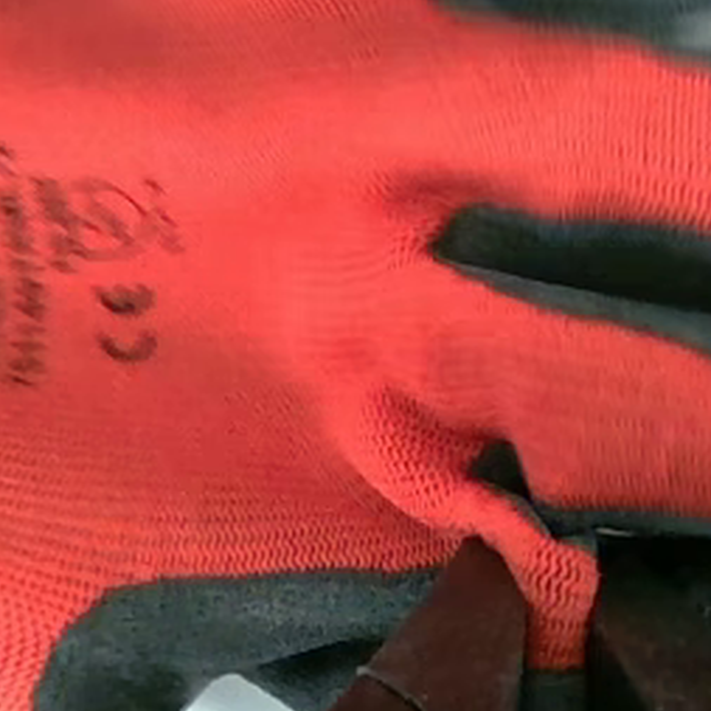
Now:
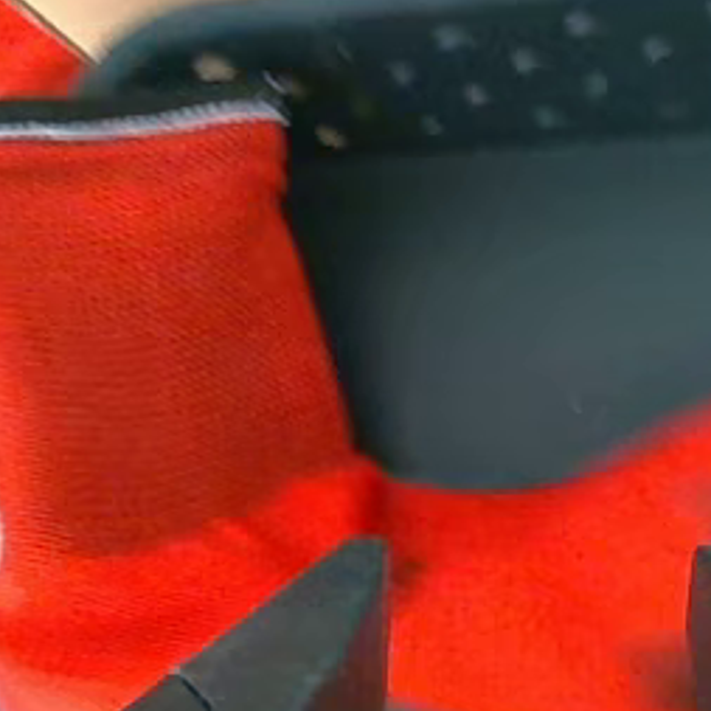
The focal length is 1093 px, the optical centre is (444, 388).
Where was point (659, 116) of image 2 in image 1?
out of view
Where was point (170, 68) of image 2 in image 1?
out of view
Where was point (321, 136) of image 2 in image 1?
out of view
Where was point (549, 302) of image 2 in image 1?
out of view
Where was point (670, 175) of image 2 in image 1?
out of view
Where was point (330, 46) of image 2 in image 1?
out of view
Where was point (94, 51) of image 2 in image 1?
out of view
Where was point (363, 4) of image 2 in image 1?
out of view
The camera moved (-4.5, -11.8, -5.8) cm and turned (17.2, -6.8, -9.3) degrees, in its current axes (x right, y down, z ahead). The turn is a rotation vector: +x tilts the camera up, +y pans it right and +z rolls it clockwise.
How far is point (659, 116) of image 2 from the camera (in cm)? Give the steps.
Same point in image 1: out of view, so can't triangulate
Depth ≈ 20.7 cm
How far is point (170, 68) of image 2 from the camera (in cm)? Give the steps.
Same point in image 1: out of view, so can't triangulate
Depth ≈ 19.4 cm
